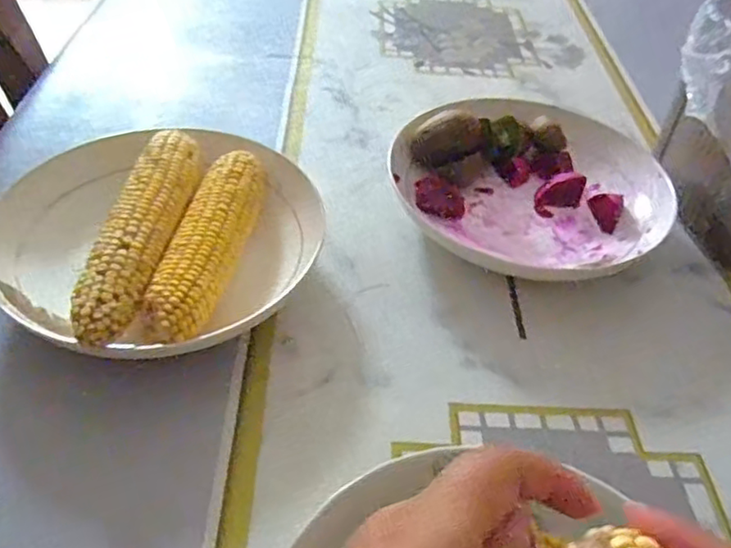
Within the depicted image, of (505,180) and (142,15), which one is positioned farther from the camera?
(142,15)

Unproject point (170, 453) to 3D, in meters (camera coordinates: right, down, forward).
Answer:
(-0.104, 0.095, 0.338)

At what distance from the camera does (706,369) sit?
403mm

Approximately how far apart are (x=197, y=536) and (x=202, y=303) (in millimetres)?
122

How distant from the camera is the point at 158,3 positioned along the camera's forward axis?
29.69 inches

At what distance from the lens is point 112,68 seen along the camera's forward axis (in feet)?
2.07

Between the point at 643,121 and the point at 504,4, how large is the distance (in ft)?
0.88

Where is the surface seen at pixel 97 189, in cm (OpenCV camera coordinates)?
(-19.5, -6.2, 46.2)

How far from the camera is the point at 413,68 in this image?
65.7 centimetres

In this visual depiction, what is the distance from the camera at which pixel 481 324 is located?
0.41 m

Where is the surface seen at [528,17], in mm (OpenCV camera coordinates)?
(194, -305, 762)

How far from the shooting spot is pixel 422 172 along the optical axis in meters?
0.49

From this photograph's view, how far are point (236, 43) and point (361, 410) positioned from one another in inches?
18.69

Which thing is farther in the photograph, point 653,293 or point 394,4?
point 394,4

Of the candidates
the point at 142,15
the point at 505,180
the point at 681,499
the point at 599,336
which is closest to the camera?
the point at 681,499

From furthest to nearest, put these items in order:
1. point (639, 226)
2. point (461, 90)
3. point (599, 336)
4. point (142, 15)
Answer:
point (142, 15)
point (461, 90)
point (639, 226)
point (599, 336)

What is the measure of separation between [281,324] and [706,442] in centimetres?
26.0

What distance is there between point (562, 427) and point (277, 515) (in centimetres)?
16.7

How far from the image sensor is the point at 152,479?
0.33 meters

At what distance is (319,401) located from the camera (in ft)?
1.22

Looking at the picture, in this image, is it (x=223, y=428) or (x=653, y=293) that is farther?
(x=653, y=293)

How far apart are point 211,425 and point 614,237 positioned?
0.31m

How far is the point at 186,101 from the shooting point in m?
0.59
